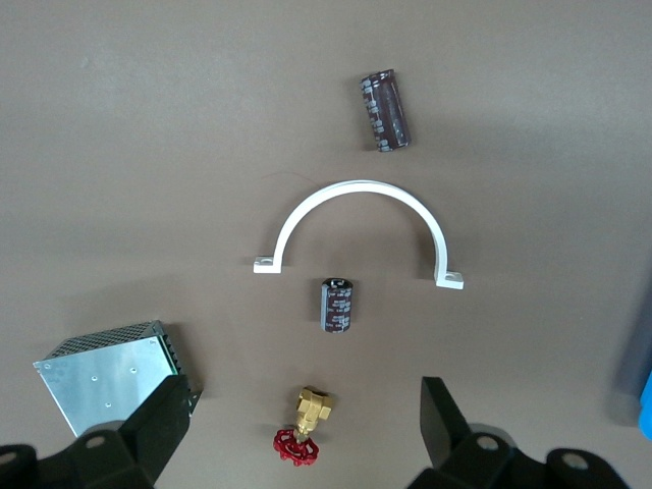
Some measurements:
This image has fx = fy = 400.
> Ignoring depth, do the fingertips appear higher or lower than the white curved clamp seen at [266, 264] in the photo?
lower
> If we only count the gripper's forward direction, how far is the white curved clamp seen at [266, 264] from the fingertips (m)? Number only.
0.206
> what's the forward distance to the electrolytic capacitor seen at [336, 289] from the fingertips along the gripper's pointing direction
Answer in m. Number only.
0.210
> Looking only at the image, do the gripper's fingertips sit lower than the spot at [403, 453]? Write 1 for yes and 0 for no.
0
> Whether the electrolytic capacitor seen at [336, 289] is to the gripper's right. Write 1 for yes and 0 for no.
1
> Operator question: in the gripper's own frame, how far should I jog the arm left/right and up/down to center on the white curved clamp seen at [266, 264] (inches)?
left: 1.9 / up: 1.2
